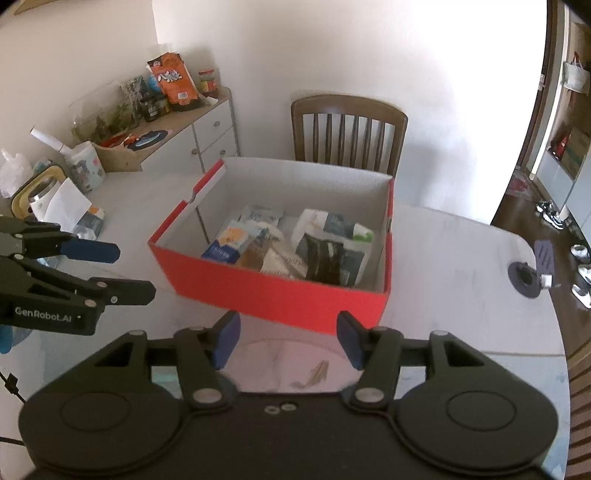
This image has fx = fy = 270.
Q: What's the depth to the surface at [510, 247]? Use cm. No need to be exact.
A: 41 cm
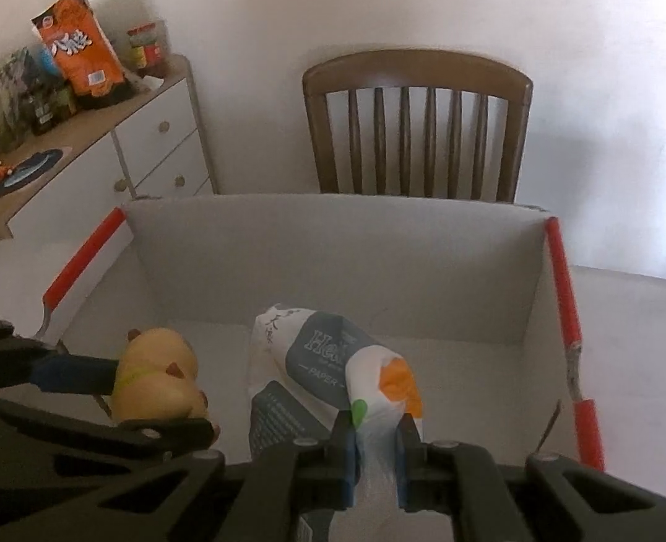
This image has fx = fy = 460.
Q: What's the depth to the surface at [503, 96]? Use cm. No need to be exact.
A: 80 cm
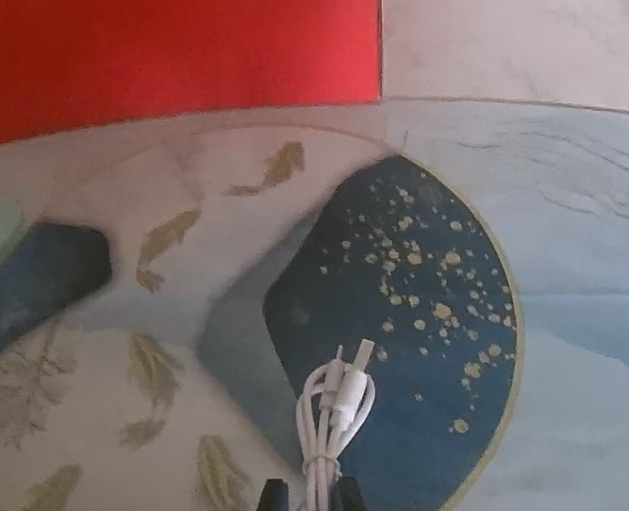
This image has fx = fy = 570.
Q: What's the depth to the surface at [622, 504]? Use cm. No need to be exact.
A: 16 cm
